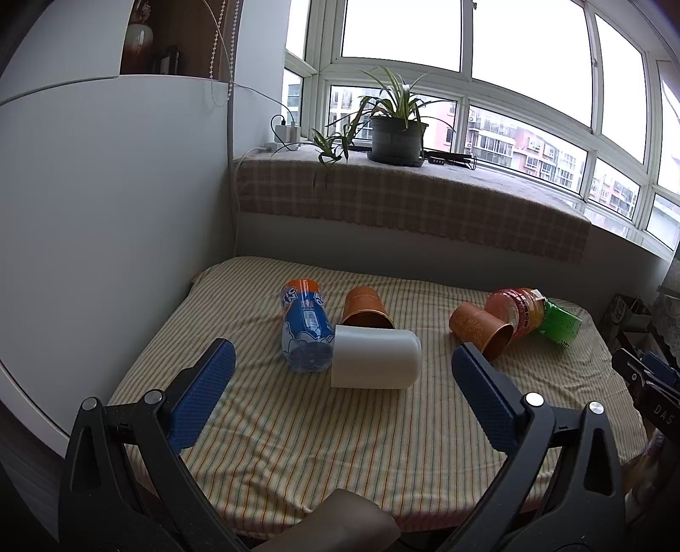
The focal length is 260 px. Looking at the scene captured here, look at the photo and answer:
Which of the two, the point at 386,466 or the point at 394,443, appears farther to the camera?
the point at 394,443

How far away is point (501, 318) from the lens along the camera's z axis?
1.106ft

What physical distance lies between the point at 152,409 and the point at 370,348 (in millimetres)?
223

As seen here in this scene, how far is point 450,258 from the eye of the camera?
0.559 meters

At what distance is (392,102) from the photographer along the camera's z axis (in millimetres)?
520

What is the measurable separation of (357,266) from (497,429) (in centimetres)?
55.0

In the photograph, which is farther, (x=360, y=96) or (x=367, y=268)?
(x=360, y=96)

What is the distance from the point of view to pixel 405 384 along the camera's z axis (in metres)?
0.261

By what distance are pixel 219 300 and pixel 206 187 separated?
25.4 cm

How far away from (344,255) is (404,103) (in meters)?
0.394

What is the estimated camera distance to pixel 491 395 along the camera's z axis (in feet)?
0.229

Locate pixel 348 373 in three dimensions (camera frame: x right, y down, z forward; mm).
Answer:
(8, 105, 253)

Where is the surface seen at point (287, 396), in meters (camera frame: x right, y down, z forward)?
(-0.060, 0.142, 0.268)

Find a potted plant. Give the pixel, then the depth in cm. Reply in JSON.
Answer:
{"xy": [395, 128], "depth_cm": 53.0}

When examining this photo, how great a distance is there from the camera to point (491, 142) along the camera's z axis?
1.026 m

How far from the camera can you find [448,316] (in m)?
0.408

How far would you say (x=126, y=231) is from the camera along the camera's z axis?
300mm

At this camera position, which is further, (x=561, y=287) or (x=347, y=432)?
(x=561, y=287)
